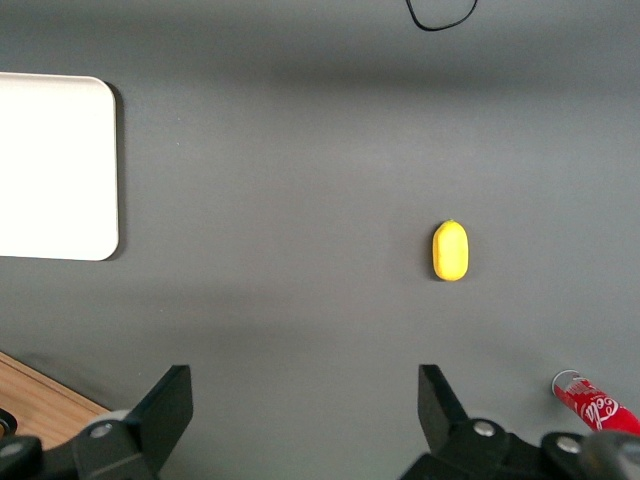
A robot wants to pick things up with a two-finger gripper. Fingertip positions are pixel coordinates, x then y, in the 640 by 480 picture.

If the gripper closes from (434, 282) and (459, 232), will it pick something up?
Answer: No

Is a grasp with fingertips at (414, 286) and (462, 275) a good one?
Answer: No

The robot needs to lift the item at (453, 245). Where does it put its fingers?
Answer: [[428, 274], [464, 224]]

